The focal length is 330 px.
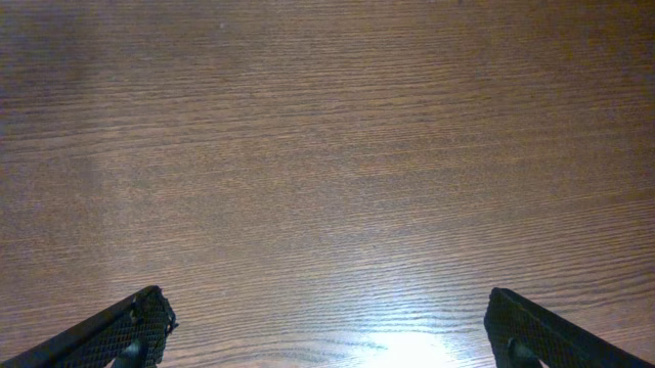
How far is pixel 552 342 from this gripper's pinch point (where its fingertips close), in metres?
0.054

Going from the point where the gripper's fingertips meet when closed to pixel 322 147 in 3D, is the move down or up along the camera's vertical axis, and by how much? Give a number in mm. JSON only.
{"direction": "up", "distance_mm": 61}

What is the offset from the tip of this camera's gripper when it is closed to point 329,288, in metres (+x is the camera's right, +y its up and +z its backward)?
(0.004, -0.045, -0.154)

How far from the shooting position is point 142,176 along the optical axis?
229 mm

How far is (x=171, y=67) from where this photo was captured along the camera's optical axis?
233mm

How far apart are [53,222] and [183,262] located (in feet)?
0.290

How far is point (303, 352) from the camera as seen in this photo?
245 mm

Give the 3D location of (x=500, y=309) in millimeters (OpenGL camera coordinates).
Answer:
(47, -34, -87)

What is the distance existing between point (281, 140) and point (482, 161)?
0.162 metres

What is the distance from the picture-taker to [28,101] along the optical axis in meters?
0.219

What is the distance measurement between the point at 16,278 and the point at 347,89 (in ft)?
0.853

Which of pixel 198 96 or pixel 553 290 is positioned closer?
pixel 198 96

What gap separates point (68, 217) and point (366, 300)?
218 mm

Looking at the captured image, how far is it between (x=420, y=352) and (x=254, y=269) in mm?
145

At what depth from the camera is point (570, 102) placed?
0.281 m

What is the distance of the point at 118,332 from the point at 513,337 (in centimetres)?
9.3

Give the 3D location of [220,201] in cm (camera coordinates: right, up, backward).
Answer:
(-7.4, -1.4, -23.7)

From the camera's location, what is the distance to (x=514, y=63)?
274mm

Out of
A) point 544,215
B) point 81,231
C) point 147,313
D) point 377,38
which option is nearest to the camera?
point 147,313

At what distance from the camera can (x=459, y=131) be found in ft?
0.871

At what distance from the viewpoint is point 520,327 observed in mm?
78

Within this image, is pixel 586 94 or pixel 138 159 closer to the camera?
pixel 138 159

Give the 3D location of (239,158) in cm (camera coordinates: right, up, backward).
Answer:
(-6.1, 1.7, -23.9)

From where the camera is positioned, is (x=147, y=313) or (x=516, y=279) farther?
(x=516, y=279)

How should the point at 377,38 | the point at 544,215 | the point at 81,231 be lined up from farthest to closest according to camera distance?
the point at 544,215 > the point at 377,38 > the point at 81,231

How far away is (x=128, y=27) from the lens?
0.229 metres

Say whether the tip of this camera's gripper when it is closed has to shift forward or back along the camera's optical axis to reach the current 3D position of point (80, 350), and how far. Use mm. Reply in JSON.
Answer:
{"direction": "back", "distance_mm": 32}
